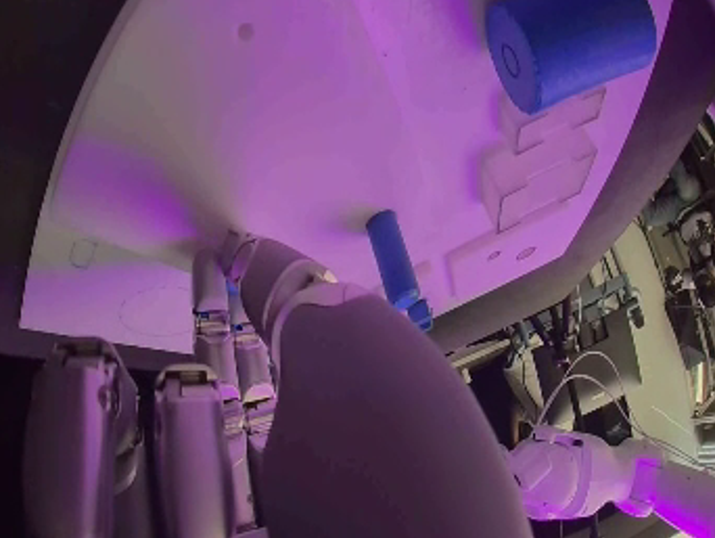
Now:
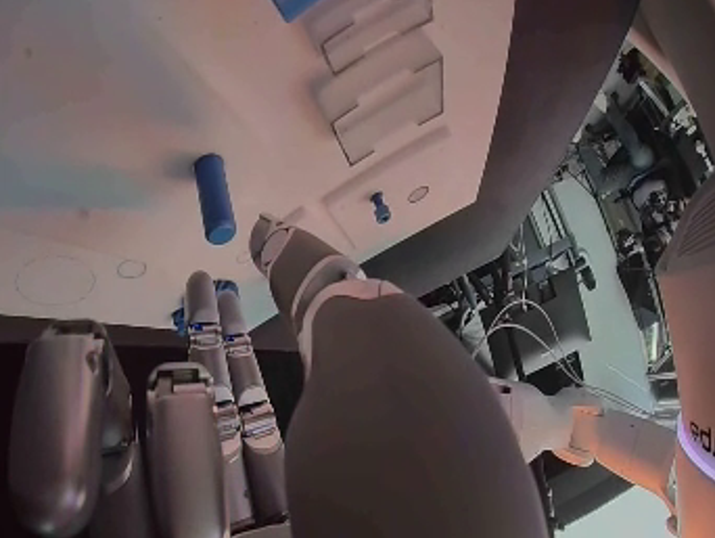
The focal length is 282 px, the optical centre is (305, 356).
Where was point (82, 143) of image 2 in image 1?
[255, 167]
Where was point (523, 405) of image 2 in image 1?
[592, 457]
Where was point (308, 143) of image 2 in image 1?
[460, 205]
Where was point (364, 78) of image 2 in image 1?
[537, 161]
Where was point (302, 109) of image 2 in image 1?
[468, 175]
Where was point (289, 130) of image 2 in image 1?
[451, 192]
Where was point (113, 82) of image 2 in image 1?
[317, 107]
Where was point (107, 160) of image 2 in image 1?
[275, 192]
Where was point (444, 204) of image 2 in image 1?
[538, 259]
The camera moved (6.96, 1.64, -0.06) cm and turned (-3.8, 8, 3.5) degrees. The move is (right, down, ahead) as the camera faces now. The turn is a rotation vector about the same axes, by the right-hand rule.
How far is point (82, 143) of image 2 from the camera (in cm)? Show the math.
Match in image 1: (255, 167)
Lens distortion: too large to triangulate
Depth ≈ 9.6 cm
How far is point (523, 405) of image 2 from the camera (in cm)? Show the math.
Match in image 1: (592, 457)
Lens distortion: too large to triangulate
Depth ≈ 32.8 cm
